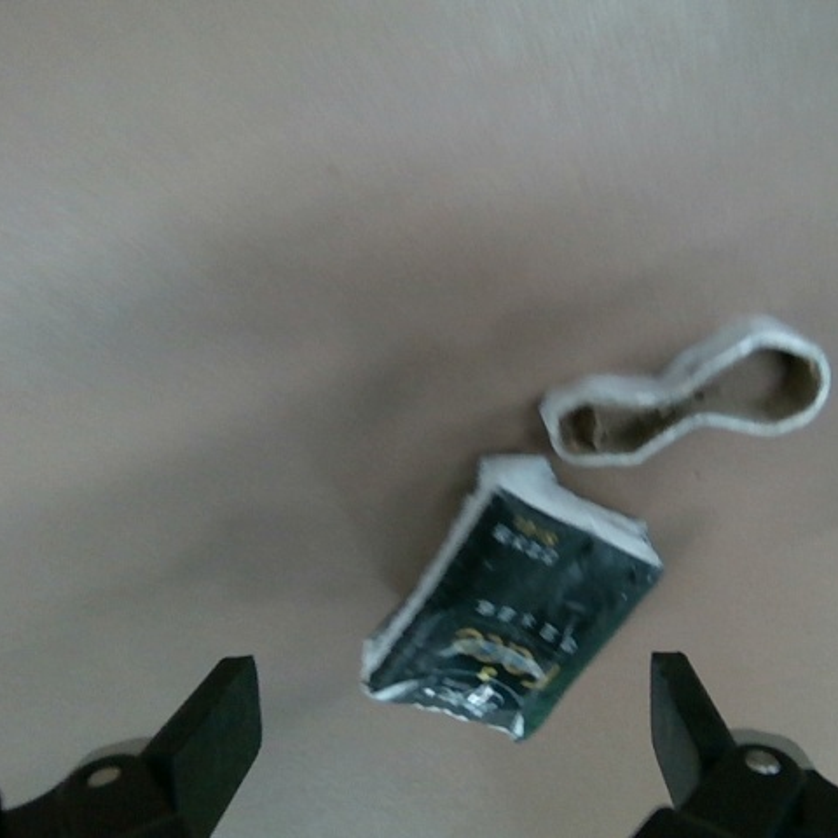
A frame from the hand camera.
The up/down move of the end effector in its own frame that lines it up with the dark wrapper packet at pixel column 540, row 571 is 1.8 cm up.
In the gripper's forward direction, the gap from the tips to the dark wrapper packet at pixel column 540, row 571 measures 1.7 cm.
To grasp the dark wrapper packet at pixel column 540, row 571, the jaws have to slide right.
